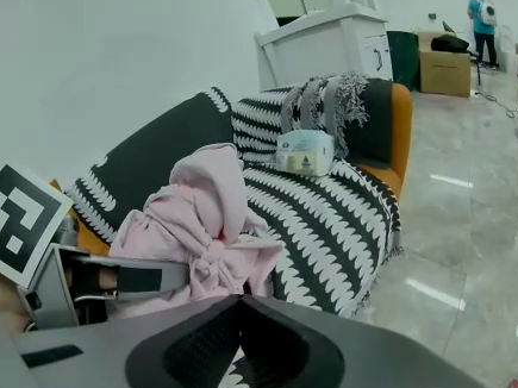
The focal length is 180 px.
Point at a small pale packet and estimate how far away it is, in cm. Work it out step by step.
Position in the image: (304, 154)
Edge pixels: (303, 176), (306, 129)
Apparent span = √((306 − 303)² + (176 − 129)²) = 47 px
Actual span ≈ 10.4 cm
Distance from the camera = focal length × actual span ÷ apparent span = 180 × 10.4 ÷ 47 = 39.8 cm
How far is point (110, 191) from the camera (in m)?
0.458
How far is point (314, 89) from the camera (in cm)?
36.8
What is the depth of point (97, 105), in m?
0.419
